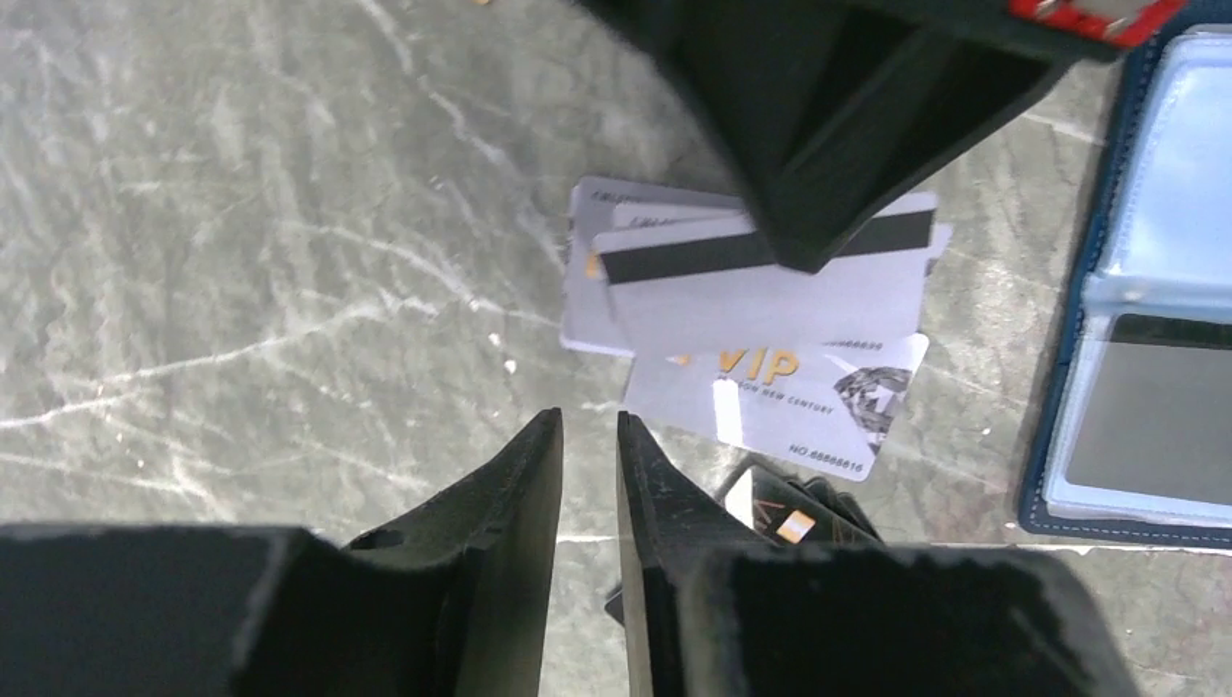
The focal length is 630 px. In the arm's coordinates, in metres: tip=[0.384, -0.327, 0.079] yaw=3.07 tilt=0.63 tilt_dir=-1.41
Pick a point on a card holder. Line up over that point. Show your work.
Card holder: pixel (1144, 352)
Where the gripper would land: (628, 354)
Error right in the image ≈ 0.151 m
Error up in the image ≈ 0.011 m
Image right, in the arm's axes = (cos(yaw), sin(yaw)) = (cos(3.07), sin(3.07)) = (-0.997, 0.072)
Image up, in the arm's axes = (-sin(yaw), cos(yaw)) = (-0.072, -0.997)
Move = error right × image right + error up × image up = 0.151 × (-0.997, 0.072) + 0.011 × (-0.072, -0.997) = (-0.151, 0.000) m
Target = tip + move = (0.384, -0.327) + (-0.151, 0.000) = (0.233, -0.327) m
Length of the move = √((-0.151)² + 0.000²) = 0.151 m
Lined up before moving (within 0.02 m)? 0.151 ≥ 0.02, so no
